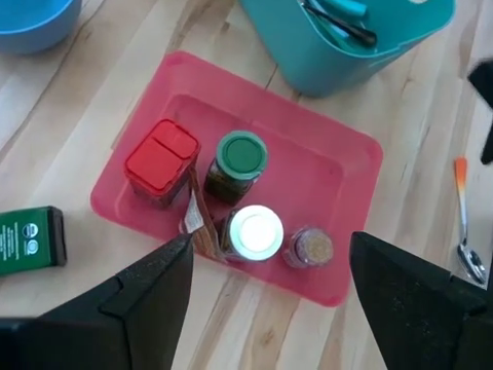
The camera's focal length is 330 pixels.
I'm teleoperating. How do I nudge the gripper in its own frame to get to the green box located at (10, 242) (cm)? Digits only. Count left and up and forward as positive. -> (22.2, -9.3, 16.7)
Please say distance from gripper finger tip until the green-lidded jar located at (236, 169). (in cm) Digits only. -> 17.1
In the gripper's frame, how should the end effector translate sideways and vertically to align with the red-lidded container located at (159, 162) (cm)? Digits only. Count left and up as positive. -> (8.4, -2.3)
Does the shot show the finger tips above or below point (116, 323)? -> above
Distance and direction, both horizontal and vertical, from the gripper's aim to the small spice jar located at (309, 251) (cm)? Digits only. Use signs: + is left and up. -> (-5.4, -11.4)
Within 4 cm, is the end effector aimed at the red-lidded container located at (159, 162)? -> no
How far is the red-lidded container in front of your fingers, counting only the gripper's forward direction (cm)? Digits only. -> 18.4
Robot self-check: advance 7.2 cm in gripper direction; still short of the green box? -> yes
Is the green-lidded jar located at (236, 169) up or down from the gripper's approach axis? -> down
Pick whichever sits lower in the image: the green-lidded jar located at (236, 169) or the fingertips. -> the fingertips
